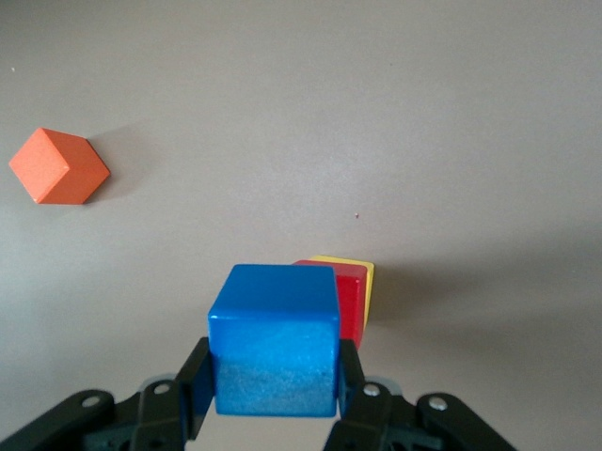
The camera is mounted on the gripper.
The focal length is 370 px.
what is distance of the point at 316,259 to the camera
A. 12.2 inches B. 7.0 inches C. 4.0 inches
A. 12.2 inches
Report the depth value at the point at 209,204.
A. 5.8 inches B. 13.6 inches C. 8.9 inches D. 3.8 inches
B. 13.6 inches
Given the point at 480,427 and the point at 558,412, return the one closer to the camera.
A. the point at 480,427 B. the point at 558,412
A. the point at 480,427
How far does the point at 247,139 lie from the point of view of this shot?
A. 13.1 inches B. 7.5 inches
A. 13.1 inches
